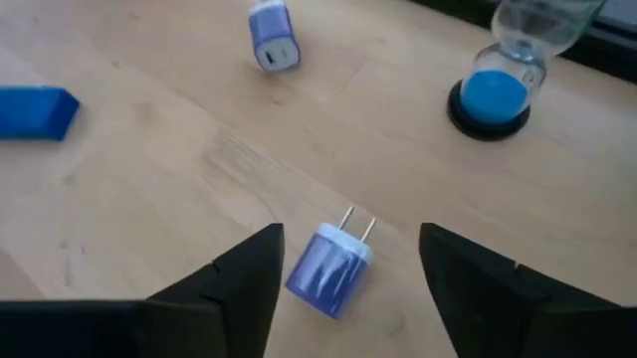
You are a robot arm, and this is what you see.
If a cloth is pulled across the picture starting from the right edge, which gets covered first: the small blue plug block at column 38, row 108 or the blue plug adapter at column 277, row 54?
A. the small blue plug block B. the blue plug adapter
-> B
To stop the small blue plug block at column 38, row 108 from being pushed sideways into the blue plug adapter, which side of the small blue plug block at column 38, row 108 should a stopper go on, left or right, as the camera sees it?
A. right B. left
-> A
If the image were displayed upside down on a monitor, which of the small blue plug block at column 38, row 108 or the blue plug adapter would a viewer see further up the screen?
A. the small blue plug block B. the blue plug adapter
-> A
